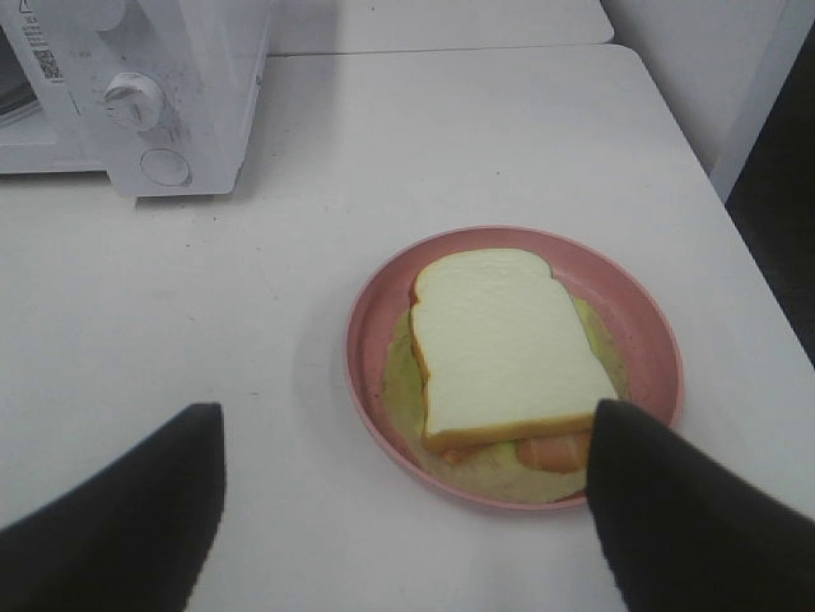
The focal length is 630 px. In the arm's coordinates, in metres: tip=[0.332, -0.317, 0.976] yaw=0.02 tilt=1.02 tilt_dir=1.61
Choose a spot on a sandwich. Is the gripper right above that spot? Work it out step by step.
Sandwich: at (510, 348)
Where the gripper would land: below the image
Gap right in the image: about 0.062 m
Gap up in the image: about 0.147 m
Image right, in the arm's axes = (cos(yaw), sin(yaw)) = (cos(0.02), sin(0.02)) = (1.000, 0.020)
Image up, in the arm's axes = (-sin(yaw), cos(yaw)) = (-0.020, 1.000)
Move = gap right * image right + gap up * image up = 0.062 * (1.000, 0.020) + 0.147 * (-0.020, 1.000) = (0.059, 0.148) m
New position = tip + move = (0.332, -0.317) + (0.059, 0.148) = (0.391, -0.169) m
Length of the move = sqrt(0.059^2 + 0.148^2) = 0.159 m
Lined up (within 0.02 m)? 0.159 >= 0.02, so no
